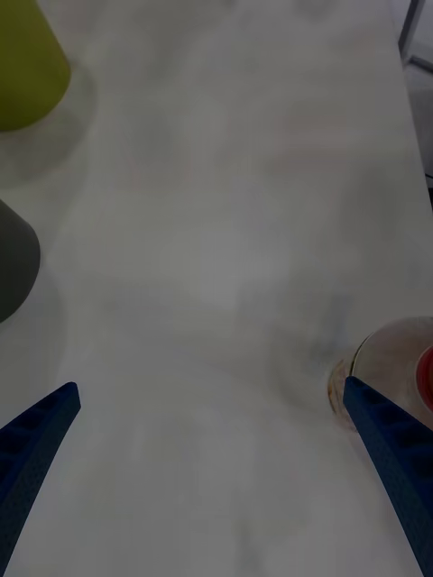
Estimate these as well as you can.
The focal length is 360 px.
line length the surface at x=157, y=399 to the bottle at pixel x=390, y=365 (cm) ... 24.0
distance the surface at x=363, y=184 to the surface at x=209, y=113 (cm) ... 20.3
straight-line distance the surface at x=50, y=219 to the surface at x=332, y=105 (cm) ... 35.9
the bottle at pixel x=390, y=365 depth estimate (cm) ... 15.5
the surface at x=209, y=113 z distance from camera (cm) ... 43.1
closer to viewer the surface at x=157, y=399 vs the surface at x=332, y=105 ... surface at x=157, y=399
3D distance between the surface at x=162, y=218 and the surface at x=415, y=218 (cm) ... 26.1
